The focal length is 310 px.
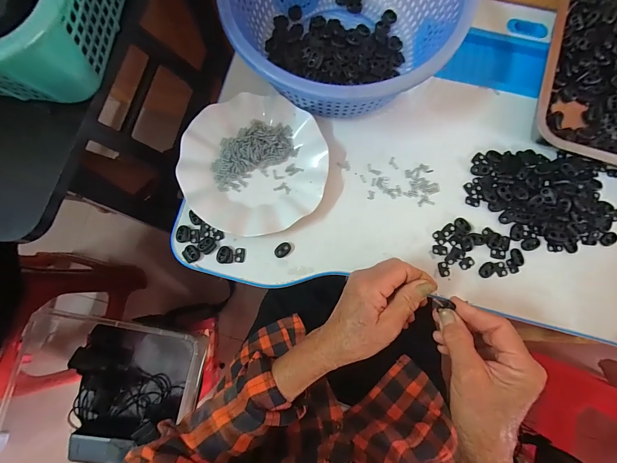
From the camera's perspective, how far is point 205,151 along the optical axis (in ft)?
1.314

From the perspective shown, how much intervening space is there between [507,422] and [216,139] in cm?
42.5

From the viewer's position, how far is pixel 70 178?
32.3 centimetres

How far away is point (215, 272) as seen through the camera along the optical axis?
377mm

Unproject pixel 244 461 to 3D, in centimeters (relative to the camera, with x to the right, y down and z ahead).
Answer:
(-7.1, 25.3, 33.7)

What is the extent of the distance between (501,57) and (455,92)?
0.354ft

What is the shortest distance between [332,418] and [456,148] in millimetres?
381

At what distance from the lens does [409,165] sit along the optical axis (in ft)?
1.310

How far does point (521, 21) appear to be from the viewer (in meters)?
0.439

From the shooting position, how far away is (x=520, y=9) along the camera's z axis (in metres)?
0.443

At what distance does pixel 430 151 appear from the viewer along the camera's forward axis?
403 mm

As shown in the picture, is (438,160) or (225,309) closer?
(438,160)

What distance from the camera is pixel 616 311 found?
14.61 inches

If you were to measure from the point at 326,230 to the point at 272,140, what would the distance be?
13.4cm

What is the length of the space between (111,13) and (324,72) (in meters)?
0.233

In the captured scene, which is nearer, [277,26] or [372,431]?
[372,431]

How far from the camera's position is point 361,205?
1.289ft

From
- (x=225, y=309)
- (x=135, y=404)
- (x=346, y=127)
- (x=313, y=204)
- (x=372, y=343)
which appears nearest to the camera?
(x=372, y=343)

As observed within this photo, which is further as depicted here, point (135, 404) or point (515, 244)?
point (135, 404)

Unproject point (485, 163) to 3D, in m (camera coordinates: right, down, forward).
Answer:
(0.230, -0.089, 0.397)

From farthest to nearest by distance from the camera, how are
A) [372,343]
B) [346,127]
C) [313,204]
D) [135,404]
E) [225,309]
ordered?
[225,309] > [135,404] > [346,127] > [313,204] > [372,343]

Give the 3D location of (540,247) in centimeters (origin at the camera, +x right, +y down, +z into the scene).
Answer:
(28.6, 2.0, 37.6)

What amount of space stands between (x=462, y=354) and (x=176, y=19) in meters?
0.845
